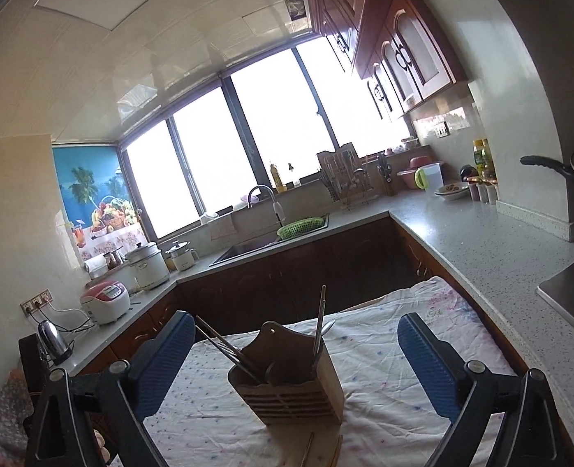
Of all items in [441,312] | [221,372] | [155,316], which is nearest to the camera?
[441,312]

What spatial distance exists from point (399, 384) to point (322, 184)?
1.668 m

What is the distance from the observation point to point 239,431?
34.2 cm

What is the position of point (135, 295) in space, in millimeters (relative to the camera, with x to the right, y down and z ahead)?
(-1095, 441, 1554)

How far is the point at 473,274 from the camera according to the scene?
0.431m

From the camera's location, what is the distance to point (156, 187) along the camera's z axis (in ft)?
7.493

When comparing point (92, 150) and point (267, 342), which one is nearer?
point (267, 342)

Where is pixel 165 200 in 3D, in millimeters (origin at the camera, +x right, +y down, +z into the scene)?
(-1209, -331, 2310)

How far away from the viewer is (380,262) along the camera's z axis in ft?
4.578

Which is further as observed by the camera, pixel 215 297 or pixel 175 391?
pixel 215 297

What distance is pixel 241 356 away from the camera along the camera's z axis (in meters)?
0.363

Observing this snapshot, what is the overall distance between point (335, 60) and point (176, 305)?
230.6 centimetres

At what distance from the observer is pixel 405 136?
1.883 meters

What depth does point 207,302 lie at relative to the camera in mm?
1643

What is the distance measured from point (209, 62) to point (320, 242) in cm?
169.8

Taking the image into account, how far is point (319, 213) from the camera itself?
191.3 centimetres

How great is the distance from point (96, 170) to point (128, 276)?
1.051 metres

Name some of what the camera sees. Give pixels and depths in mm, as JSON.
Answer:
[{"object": "holder", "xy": [289, 391], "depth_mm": 297}]
